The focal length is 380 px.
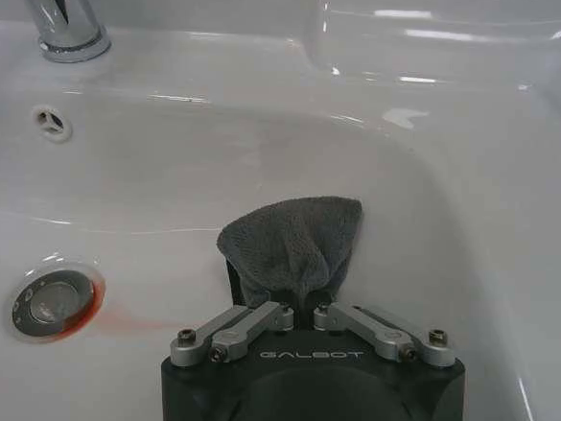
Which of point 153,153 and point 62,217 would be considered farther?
point 62,217

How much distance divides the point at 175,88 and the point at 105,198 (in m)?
0.107

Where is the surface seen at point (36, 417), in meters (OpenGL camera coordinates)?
(-0.155, -0.132, -0.231)

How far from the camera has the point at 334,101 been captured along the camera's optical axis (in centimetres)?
24.5

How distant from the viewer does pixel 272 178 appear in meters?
0.250

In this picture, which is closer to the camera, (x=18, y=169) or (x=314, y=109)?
(x=314, y=109)

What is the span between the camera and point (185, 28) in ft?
0.981

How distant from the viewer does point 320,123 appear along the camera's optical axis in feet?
0.766

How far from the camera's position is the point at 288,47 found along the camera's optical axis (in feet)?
0.950

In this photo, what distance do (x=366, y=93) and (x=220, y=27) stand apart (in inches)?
5.33

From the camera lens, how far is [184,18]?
29.4 centimetres

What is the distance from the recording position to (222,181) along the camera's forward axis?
0.861 ft

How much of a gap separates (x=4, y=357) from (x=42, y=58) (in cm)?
21.4

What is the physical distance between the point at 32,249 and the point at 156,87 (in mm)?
168

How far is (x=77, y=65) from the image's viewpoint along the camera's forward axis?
26.0 cm

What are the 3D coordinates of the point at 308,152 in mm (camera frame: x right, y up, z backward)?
(17, 37, -236)
